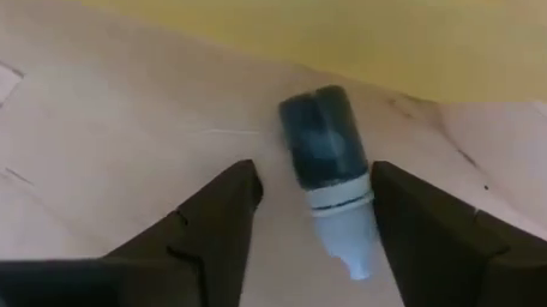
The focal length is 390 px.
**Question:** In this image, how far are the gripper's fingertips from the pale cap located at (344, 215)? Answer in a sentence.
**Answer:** Distance from the claw tips to the pale cap located at (344, 215) is estimated at 1.9 cm.

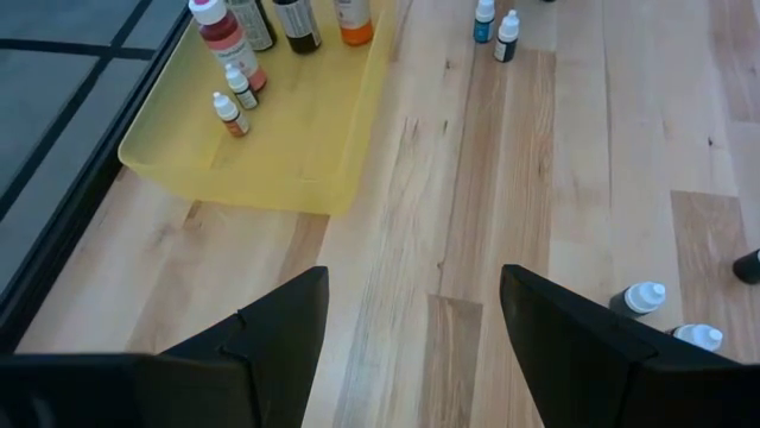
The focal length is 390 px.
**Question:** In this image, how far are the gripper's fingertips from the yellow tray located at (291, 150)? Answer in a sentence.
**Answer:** Distance from the claw tips to the yellow tray located at (291, 150) is estimated at 28.1 cm.

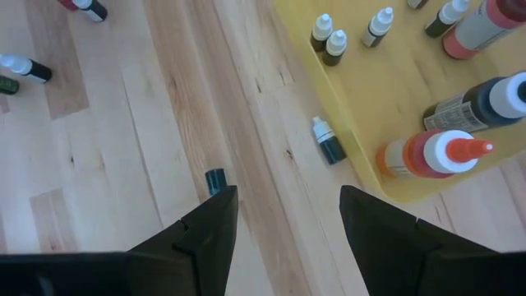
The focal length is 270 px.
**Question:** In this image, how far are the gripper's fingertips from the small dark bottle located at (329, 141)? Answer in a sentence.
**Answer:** Distance from the claw tips to the small dark bottle located at (329, 141) is estimated at 15.4 cm.

